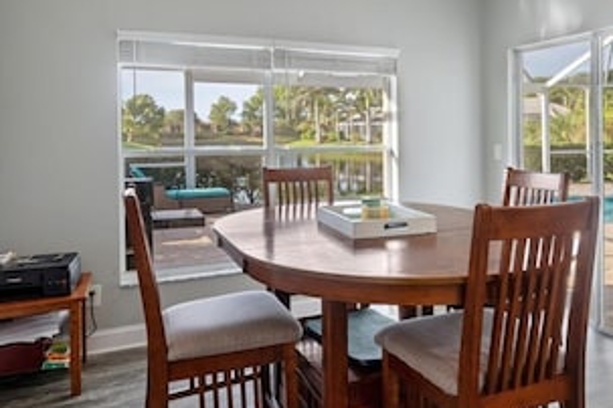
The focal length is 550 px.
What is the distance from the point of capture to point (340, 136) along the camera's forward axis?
4.10m

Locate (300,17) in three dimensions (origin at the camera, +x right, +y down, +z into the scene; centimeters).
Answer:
(-2, -131, 382)

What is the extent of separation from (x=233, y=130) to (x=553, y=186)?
2172 millimetres

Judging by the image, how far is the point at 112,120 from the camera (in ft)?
11.4

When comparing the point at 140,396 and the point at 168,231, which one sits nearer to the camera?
the point at 140,396

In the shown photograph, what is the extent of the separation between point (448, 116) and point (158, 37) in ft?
7.28

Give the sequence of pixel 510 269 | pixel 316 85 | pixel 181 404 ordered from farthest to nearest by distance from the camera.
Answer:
pixel 316 85 > pixel 181 404 > pixel 510 269

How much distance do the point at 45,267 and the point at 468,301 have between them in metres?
2.26

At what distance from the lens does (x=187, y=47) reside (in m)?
3.61

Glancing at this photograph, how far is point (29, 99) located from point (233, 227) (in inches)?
67.0

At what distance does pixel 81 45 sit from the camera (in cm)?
340

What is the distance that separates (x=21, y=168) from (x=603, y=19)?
3.61m

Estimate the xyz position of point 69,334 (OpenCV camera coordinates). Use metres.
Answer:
(-1.23, 0.69, 3.12)

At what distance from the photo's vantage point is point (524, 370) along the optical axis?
4.90 ft

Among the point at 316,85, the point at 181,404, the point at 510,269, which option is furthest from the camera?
the point at 316,85

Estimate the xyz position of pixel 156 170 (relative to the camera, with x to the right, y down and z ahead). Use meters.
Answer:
(-0.93, -0.22, 3.66)

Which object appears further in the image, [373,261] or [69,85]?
[69,85]

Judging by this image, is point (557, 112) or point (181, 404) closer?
point (181, 404)

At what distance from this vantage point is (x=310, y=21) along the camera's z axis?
3.85m

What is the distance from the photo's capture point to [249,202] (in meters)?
3.90

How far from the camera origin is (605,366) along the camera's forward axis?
9.57 ft

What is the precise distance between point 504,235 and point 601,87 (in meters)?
2.57

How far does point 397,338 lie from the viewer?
69.2 inches
